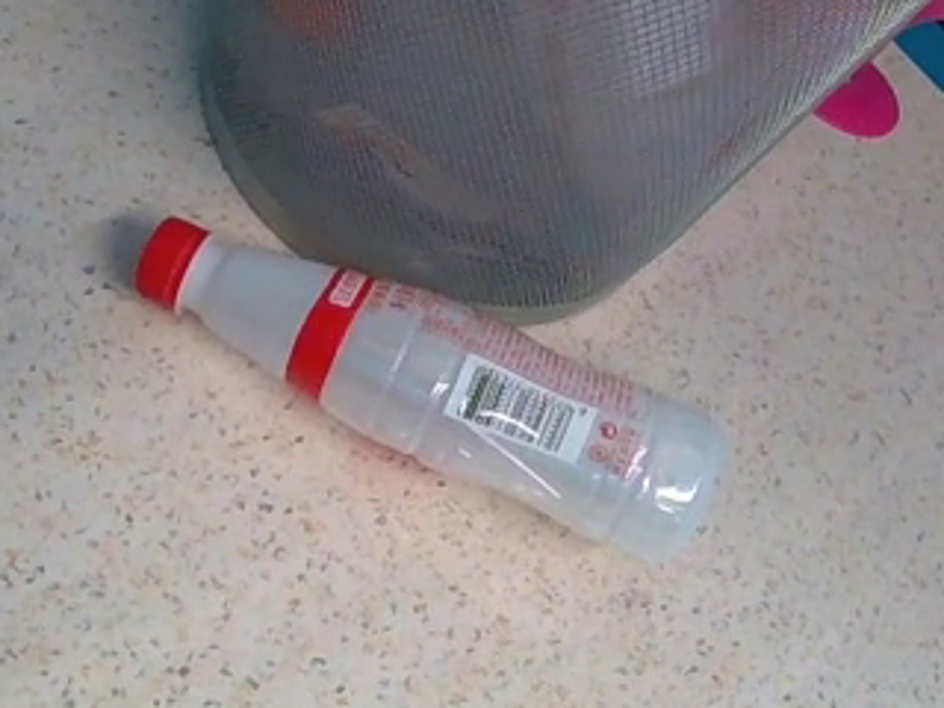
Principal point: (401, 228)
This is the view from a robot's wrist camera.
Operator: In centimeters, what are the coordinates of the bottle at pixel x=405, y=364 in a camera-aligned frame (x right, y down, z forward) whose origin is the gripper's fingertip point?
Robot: [0.0, 1.0, 27.9]
